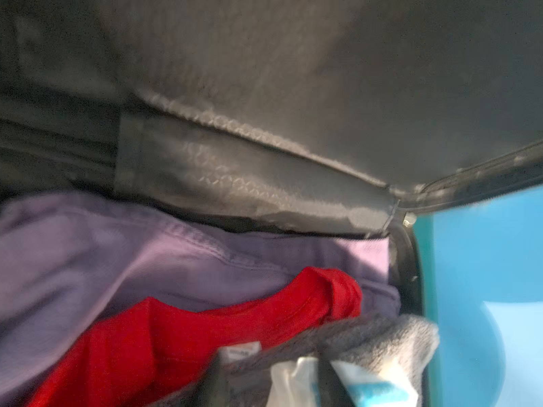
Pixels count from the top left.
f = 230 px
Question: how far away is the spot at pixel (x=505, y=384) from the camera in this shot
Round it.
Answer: 17 inches

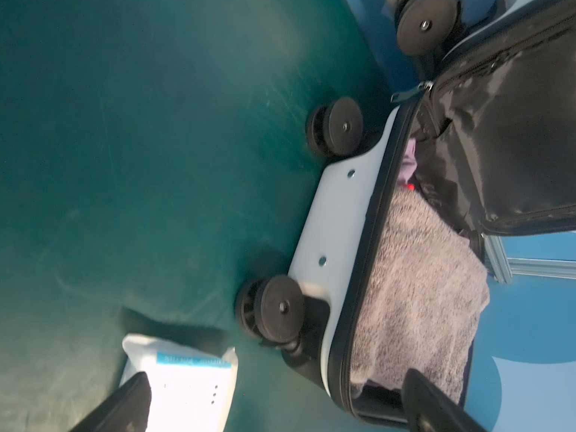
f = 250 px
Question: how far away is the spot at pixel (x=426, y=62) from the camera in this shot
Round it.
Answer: 13 inches

